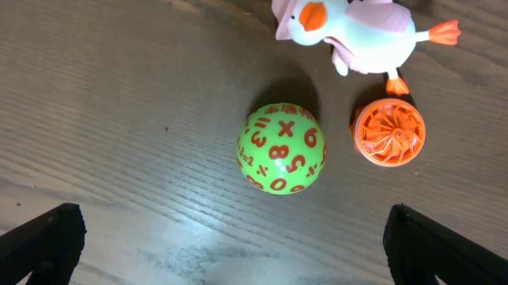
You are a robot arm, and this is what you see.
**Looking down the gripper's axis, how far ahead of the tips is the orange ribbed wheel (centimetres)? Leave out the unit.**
13.5

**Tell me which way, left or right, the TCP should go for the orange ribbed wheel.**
right

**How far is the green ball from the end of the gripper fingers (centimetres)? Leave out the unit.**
11.7

